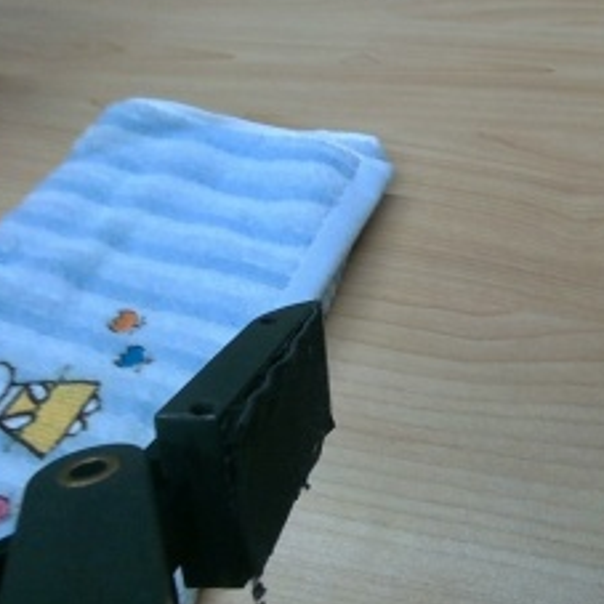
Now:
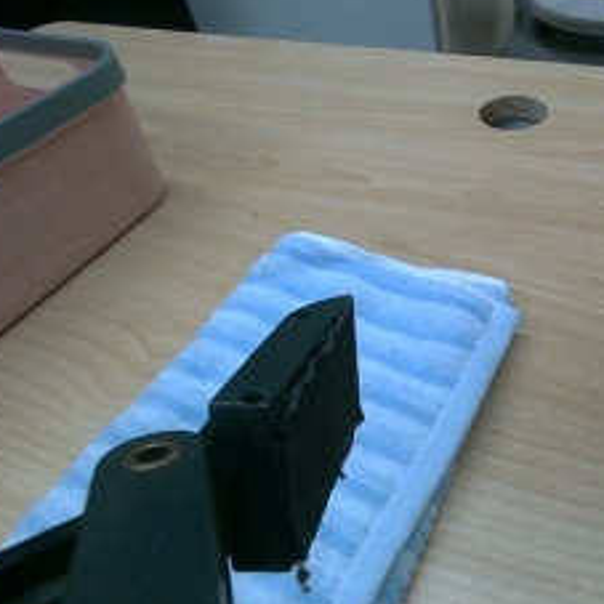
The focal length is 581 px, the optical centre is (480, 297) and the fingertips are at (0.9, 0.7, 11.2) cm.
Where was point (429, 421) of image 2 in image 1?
[280, 283]
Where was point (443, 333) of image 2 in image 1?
[298, 191]
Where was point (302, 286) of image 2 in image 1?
[135, 158]
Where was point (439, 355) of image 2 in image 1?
[294, 214]
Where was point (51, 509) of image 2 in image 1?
out of view
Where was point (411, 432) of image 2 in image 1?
[259, 297]
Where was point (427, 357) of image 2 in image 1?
[280, 219]
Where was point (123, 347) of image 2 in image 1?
out of view
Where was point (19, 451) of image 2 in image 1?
out of view
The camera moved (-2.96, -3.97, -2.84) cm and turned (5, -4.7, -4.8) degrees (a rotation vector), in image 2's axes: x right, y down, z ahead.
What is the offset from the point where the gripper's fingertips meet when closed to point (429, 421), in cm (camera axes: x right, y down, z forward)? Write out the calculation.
In image 1: (280, 283)
Lens distortion: small
Corrected for the turn = (280, 283) rotated by (-5, 4.7, 4.8) degrees = (332, 319)
Disparity in y = 319 − 421 = -102 px
Pixels from centre = 319 − 297 = 22 px
Depth = (focal length × move down − pixels from centre × move ahead) ÷ disparity = (581 × (-3.97) − 22 × (-2.84)) ÷ (-102) = (-2306.57 − (-62.48)) ÷ (-102) = -2244.09 ÷ (-102) = 22.0 cm
Right of the camera = (x − centre x) × depth ÷ focal length = (429 − 480) × 22.0 ÷ 581 = -1.9 cm
Down from the camera = (y − centre y) × depth ÷ focal length = (421 − 297) × 22.0 ÷ 581 = 4.7 cm
Offset = (right, down, depth) − fingertips = (-1.9, 4.7, 22.0) − (0.9, 0.7, 11.2) = (-2.8, 4.0, 10.8) cm
If I closed now, would that point be between the fingertips? no
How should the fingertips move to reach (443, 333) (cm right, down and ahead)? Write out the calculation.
In image 1: (298, 191)
Lens distortion: small
Corrected for the turn = (298, 191) rotated by (-5, 4.7, 4.8) degrees = (358, 232)
Disparity in y = 232 − 333 = -101 px
Pixels from centre = 232 − 297 = -65 px
Depth = (focal length × move down − pixels from centre × move ahead) ÷ disparity = (581 × (-3.97) − (-65) × (-2.84)) ÷ (-101) = (-2306.57 − 184.6) ÷ (-101) = -2491.17 ÷ (-101) = 24.7 cm
Right of the camera = (x − centre x) × depth ÷ focal length = (443 − 480) × 24.7 ÷ 581 = -1.6 cm
Down from the camera = (y − centre y) × depth ÷ focal length = (333 − 297) × 24.7 ÷ 581 = 1.5 cm
Offset = (right, down, depth) − fingertips = (-1.6, 1.5, 24.7) − (0.9, 0.7, 11.2) = (-2.5, 0.8, 13.5) cm
If I closed now, would that point be between the fingertips? no
